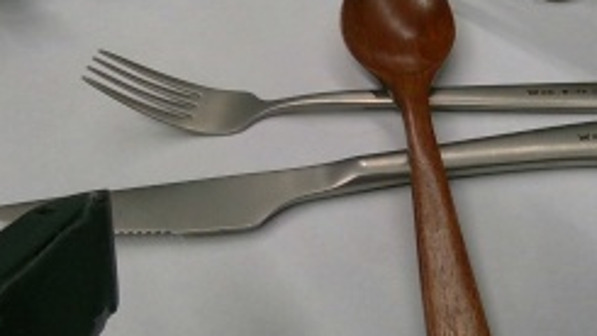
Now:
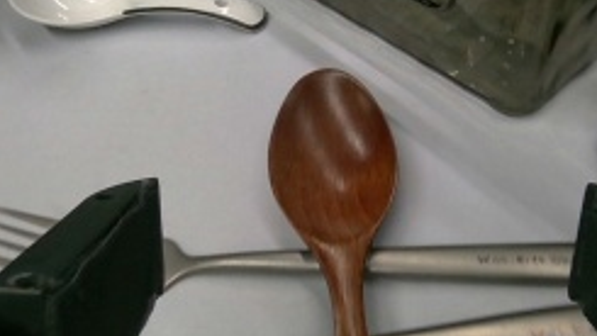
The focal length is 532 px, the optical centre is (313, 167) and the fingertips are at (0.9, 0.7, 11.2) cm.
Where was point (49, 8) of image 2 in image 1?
out of view
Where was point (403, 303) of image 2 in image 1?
[461, 127]
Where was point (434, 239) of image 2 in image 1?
[488, 81]
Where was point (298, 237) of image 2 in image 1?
[367, 79]
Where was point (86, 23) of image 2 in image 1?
out of view
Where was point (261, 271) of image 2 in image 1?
[333, 109]
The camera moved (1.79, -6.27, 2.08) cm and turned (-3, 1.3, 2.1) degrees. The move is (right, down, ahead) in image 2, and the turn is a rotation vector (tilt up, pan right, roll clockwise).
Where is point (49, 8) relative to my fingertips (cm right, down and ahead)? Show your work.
In image 1: out of view, so can't triangulate
Estimated depth ≈ 26.3 cm
Right of the camera ≈ -13.2 cm
Down from the camera ≈ -8.0 cm
From the fingertips = (right, down, depth) - fingertips = (-13.2, -8.0, 26.3) - (0.9, 0.7, 11.2) = (-14.1, -8.7, 15.1) cm
Between the fingers? no
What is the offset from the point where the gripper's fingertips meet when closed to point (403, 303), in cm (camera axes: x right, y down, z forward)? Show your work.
In image 1: (461, 127)
Lens distortion: small
With the camera's turn undone = (461, 127) rotated by (3, -1.3, -2.1) degrees = (447, 94)
Shift in y = 94 - 303 = -209 px
Pixels from centre = 94 - 167 = -73 px
Depth = (focal length · move down - pixels from centre · move ahead) / shift = (532 · (-6.27) - (-73) · 2.08) / (-209) = (-3335.64 - (-151.84)) / (-209) = -3183.8 / (-209) = 15.2 cm
Right of the camera = (x - centre x) · depth / focal length = (403 - 313) · 15.2 / 532 = 2.6 cm
Down from the camera = (y - centre y) · depth / focal length = (303 - 167) · 15.2 / 532 = 3.9 cm
From the fingertips = (right, down, depth) - fingertips = (2.6, 3.9, 15.2) - (0.9, 0.7, 11.2) = (1.7, 3.2, 4.0) cm
Between the fingers? no
